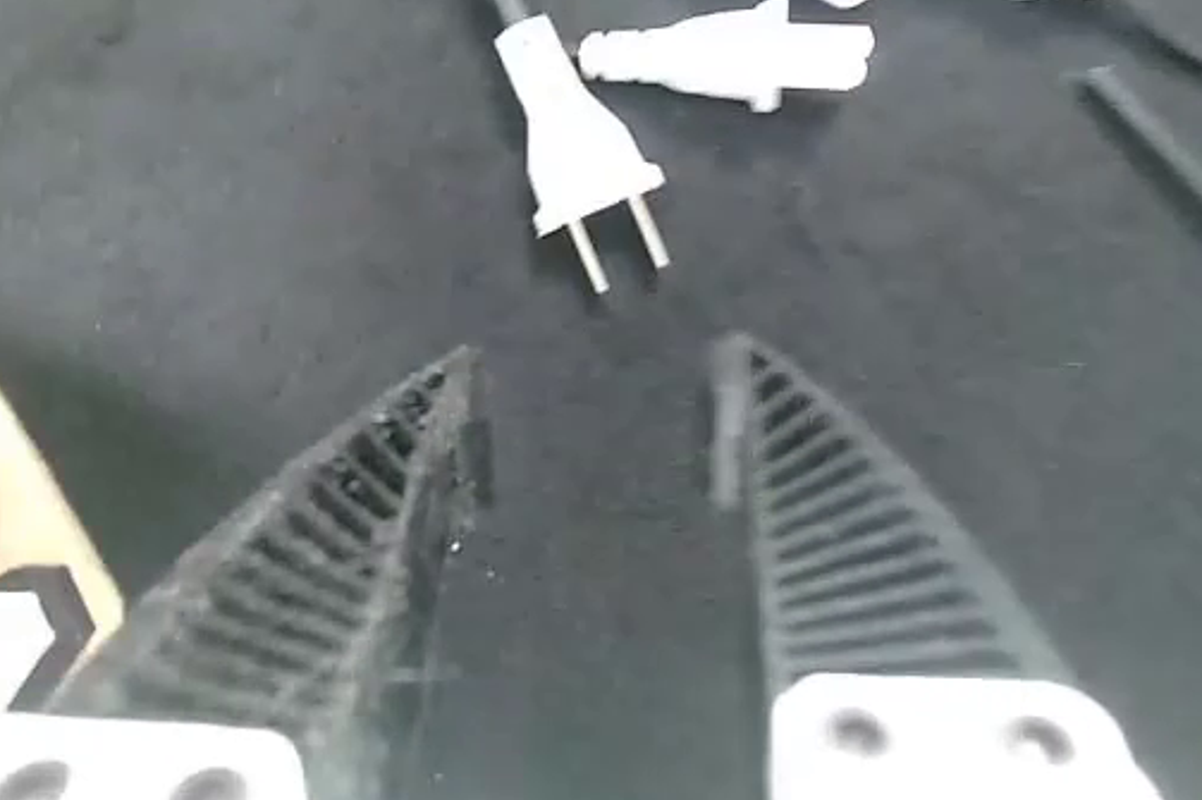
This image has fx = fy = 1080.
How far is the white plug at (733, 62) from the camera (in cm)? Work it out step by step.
Actual span: about 4.4 cm
Endpoints: (639, 81), (871, 35)
Span in the image = sqrt((871 - 639)^2 + (81 - 35)^2) = 237 px
Distance from the camera = focal length * actual span / span in the image = 1080 * 4.4 / 237 = 20.1 cm
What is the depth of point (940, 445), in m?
0.209
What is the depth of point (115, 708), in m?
0.079
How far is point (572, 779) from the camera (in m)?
0.196
